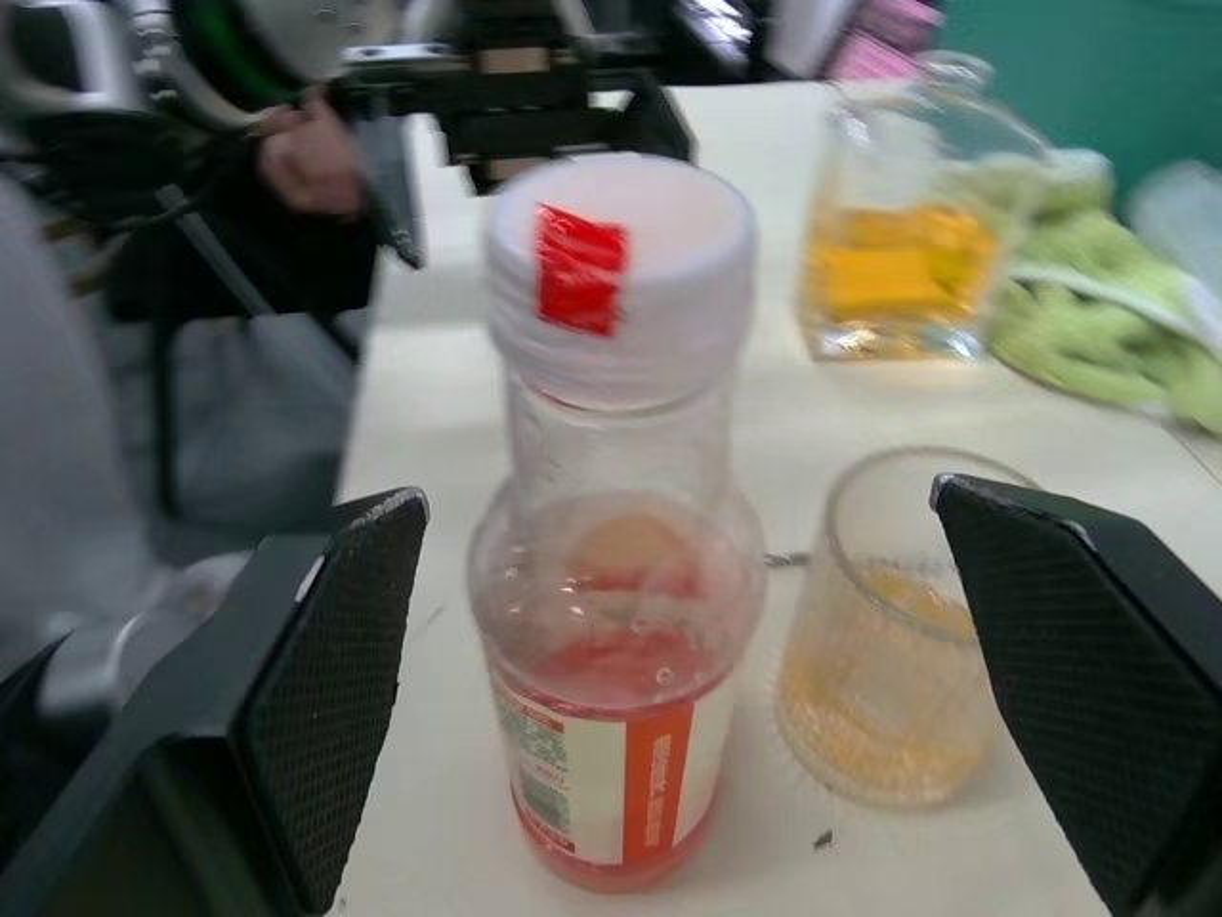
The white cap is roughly 3.5 centimeters across.
